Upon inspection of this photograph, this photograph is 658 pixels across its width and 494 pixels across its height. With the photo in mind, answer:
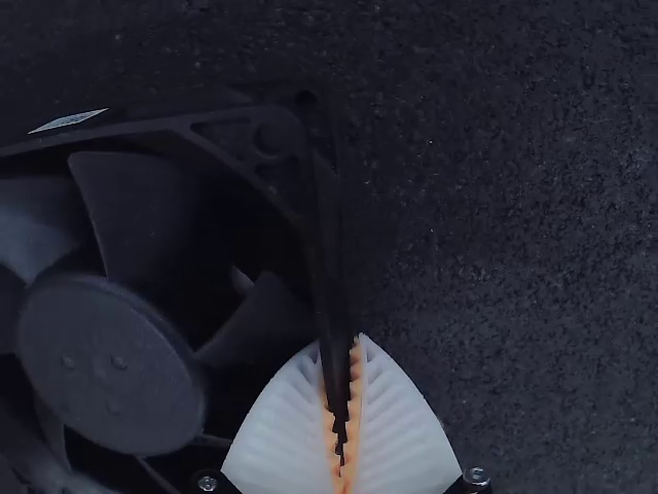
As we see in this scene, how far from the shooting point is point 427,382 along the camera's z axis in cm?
13.1

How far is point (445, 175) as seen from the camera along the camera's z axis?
109 mm

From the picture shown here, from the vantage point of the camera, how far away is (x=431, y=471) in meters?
0.104

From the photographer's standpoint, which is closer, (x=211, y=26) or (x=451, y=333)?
(x=211, y=26)

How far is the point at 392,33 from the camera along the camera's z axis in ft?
0.321

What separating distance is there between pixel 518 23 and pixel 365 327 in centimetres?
7.4

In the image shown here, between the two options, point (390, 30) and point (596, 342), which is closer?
point (390, 30)

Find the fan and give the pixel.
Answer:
(113, 350)

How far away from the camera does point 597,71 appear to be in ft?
0.312

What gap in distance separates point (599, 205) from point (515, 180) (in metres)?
0.020

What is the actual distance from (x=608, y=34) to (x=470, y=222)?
51 millimetres

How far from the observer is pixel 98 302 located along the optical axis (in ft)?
0.316

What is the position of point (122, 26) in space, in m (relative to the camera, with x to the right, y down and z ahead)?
(-0.045, -0.049, 0.101)

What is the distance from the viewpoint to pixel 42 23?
102 mm

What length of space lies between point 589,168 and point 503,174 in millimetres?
19

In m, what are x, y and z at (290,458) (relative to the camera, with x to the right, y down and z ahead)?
(-0.009, 0.040, 0.109)

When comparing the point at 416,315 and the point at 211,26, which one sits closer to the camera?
the point at 211,26

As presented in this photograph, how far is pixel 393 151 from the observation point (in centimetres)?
10.8
